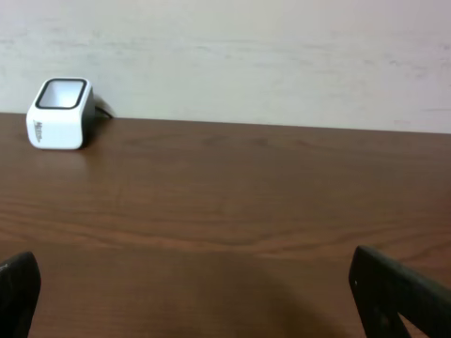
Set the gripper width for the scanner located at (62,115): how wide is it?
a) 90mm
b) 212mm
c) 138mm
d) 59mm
c)

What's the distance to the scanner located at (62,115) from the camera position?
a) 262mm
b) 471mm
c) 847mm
b)

